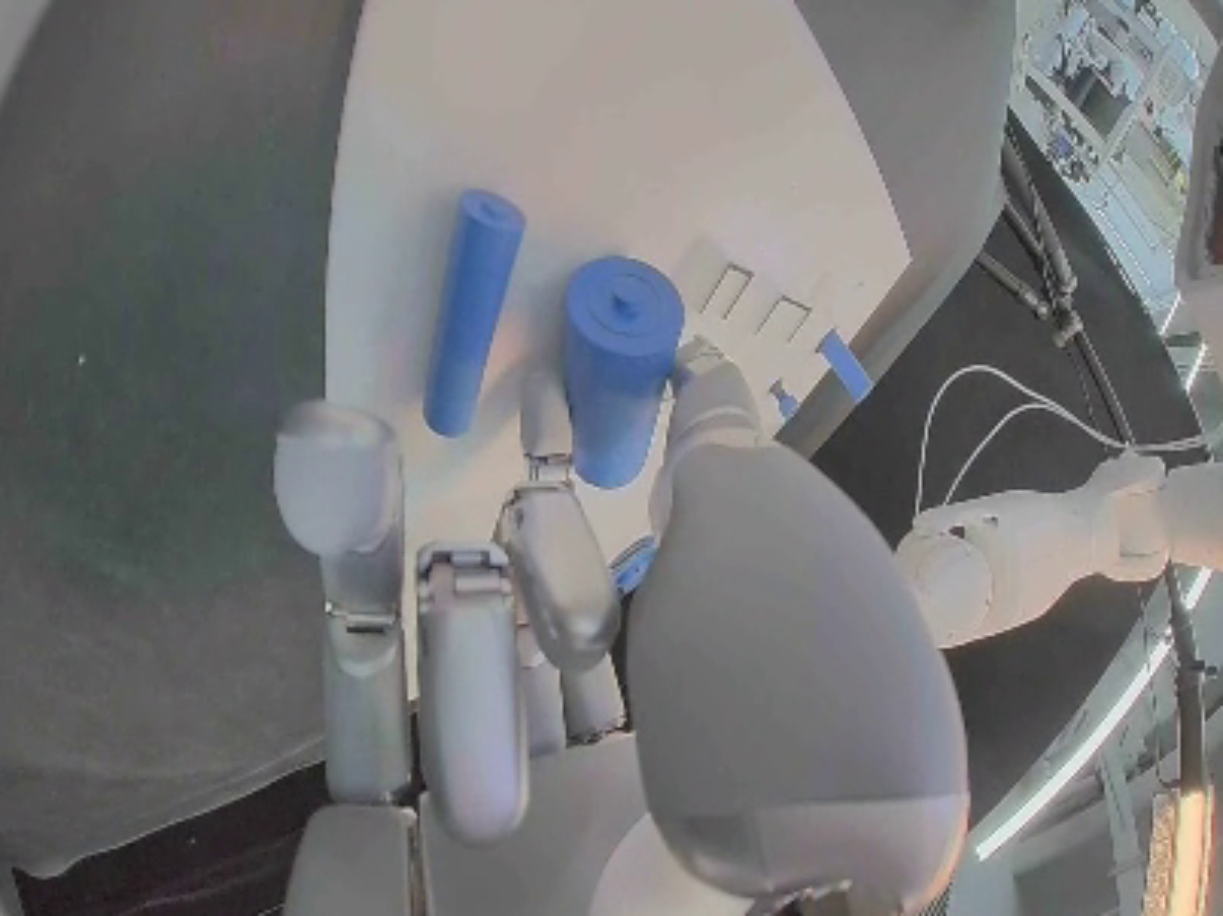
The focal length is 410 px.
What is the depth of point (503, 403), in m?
0.125
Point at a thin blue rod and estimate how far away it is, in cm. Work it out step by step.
Location: (473, 314)
Endpoints: (438, 434), (498, 195)
Apparent size = √((498 - 438)² + (434 - 195)²) = 246 px
True size ≈ 4.8 cm
Distance from the camera = focal length × true size / apparent size = 410 × 4.8 / 246 = 8.0 cm
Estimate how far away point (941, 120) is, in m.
0.150
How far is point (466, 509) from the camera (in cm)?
15.3
